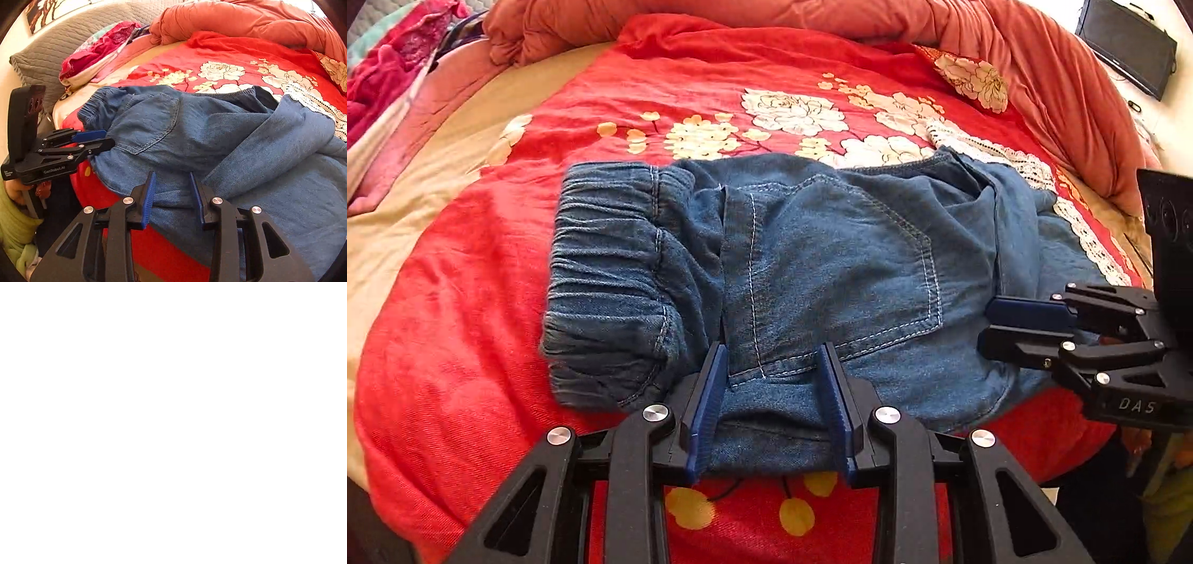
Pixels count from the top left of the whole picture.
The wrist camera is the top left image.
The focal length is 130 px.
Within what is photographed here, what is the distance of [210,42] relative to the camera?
1.279 feet

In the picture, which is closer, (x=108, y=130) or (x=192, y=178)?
(x=192, y=178)

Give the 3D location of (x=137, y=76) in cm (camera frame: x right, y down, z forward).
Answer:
(-10.0, -19.3, 34.6)

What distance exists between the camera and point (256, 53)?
298 millimetres

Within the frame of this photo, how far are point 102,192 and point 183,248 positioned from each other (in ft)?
0.382

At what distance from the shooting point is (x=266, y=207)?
7.8 centimetres

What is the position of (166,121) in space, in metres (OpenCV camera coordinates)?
(-0.008, -0.027, 0.161)

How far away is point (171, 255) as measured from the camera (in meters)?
0.086

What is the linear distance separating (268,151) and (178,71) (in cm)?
29.4

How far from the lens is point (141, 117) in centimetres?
17.1

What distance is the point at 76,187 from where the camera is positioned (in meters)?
0.167

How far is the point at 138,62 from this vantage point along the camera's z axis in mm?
532

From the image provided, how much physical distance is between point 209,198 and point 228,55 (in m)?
0.422

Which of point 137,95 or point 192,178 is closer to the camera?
point 192,178

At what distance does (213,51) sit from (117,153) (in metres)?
0.437

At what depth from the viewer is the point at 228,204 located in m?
0.069

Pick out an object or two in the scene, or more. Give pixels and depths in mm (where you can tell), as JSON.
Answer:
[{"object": "grey pillow", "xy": [54, 41]}, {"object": "pants", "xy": [195, 130], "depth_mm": 130}]

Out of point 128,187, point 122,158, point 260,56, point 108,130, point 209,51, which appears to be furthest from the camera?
point 209,51
